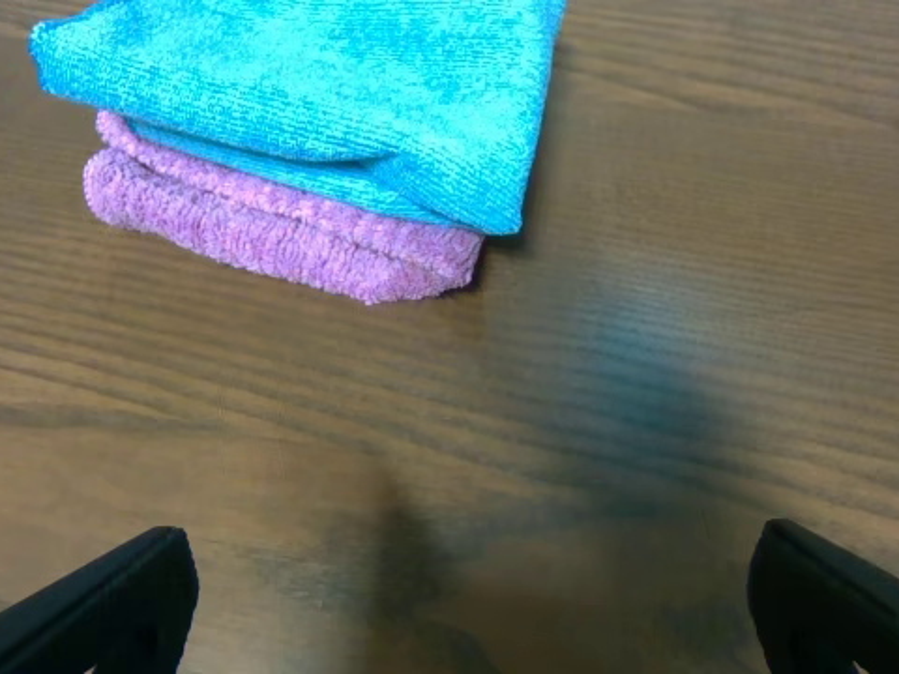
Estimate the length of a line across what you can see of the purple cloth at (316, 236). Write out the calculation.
Actual size ≈ 14.5 cm
Edge pixels: (89, 162), (463, 284)
Size in the image = sqrt((463 - 89)^2 + (284 - 162)^2) = 393 px
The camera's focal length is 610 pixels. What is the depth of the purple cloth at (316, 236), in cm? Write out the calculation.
Depth = focal length * actual size / size in the image = 610 * 14.5 / 393 = 22.5 cm
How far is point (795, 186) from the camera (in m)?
0.25
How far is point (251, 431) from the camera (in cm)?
19.9
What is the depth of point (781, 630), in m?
0.08
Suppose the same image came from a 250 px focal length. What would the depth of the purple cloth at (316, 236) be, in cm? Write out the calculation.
Depth = focal length * actual size / size in the image = 250 * 14.5 / 393 = 9.2 cm
